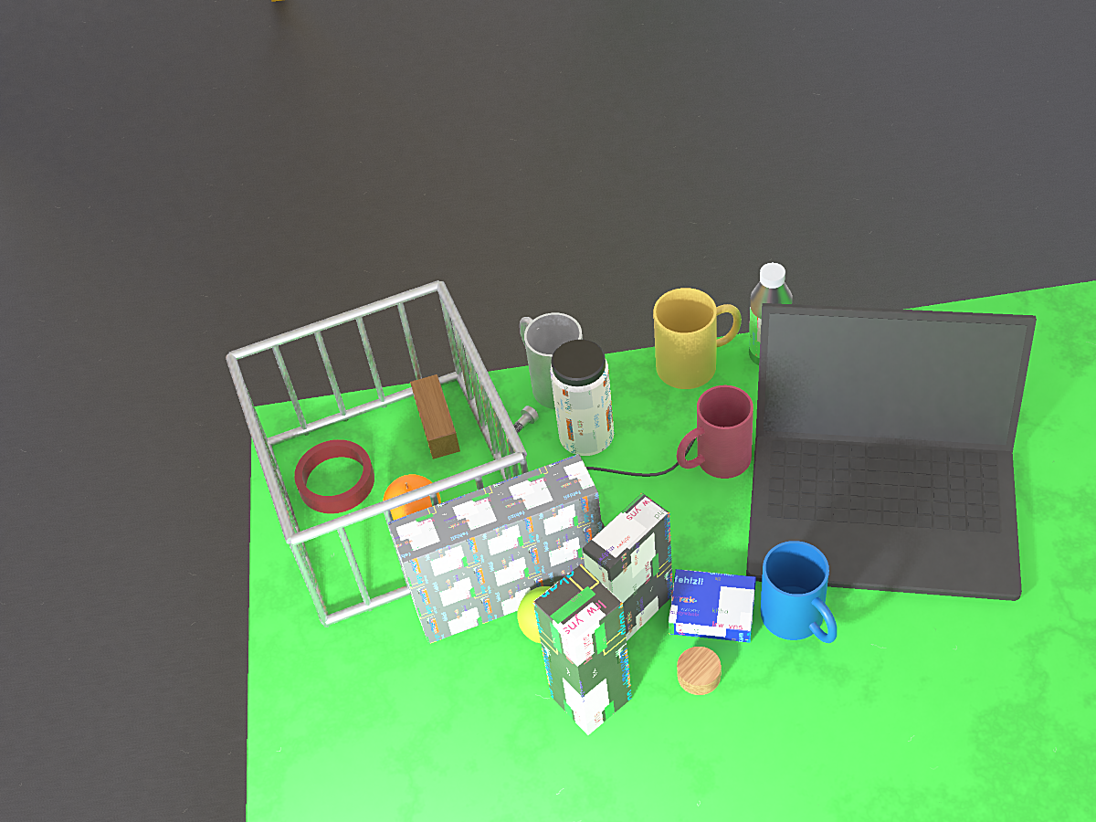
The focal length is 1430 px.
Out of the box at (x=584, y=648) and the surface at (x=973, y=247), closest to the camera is the box at (x=584, y=648).
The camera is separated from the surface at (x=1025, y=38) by 3.3 m.
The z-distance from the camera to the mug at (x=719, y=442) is 1.7 m.
